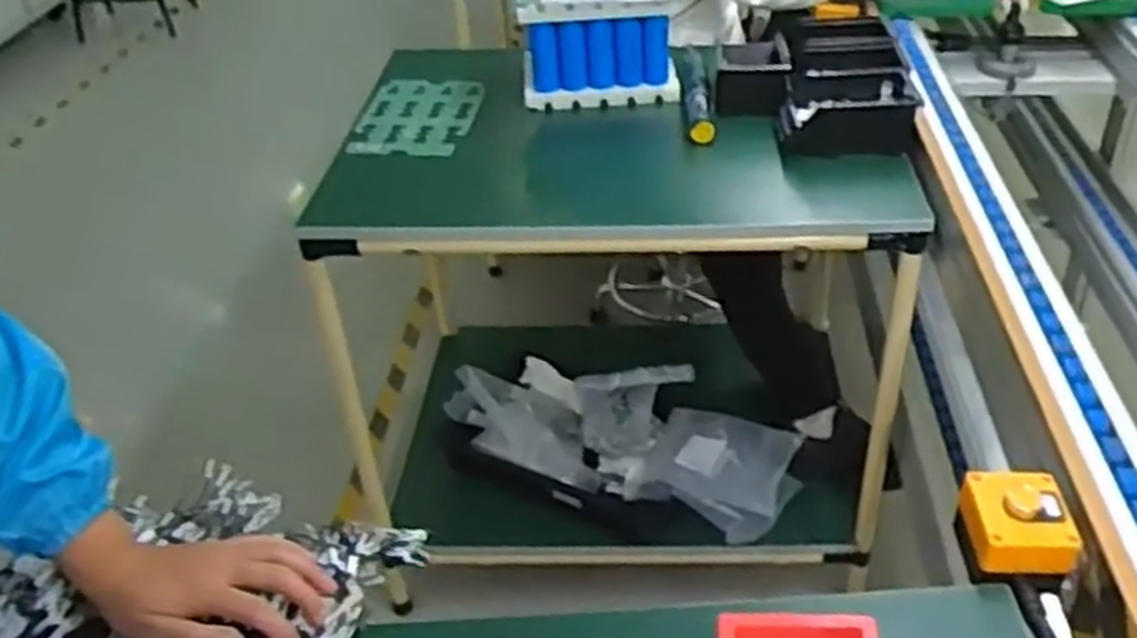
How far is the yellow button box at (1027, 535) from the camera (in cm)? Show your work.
Edges: (956, 527), (1078, 527)
Physical size ≈ 10.1 cm
Size in pixels = 1078 − 956 = 122 px
Focal length ≈ 1000 px
Distance = focal length × physical size / size in pixels = 1000 × 10.1 / 122 = 82.8 cm
